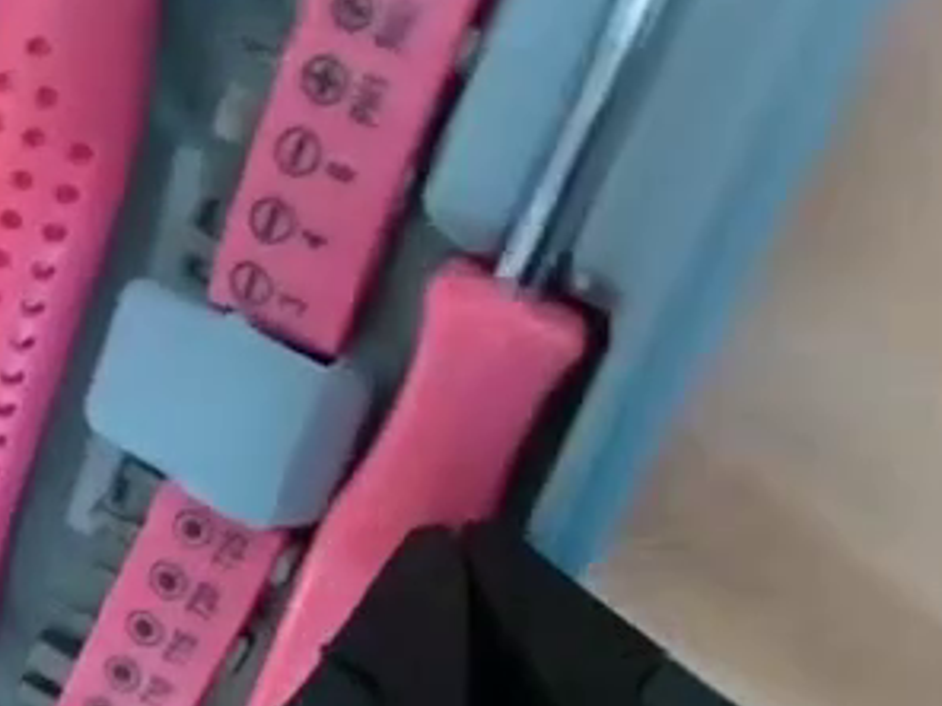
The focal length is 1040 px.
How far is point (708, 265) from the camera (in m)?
0.10
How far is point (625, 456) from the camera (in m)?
0.10
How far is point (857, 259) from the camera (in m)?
0.11
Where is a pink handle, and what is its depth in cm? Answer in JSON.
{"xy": [49, 84], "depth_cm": 10.4}
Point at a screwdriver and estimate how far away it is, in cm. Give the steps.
Location: (501, 338)
Edge pixels: (444, 270), (583, 348)
Span in pixels = sqrt((583 - 444)**2 + (348 - 270)**2) = 159 px
Actual span ~ 1.5 cm
Distance = focal length * actual span / span in pixels = 1040 * 1.5 / 159 = 9.8 cm
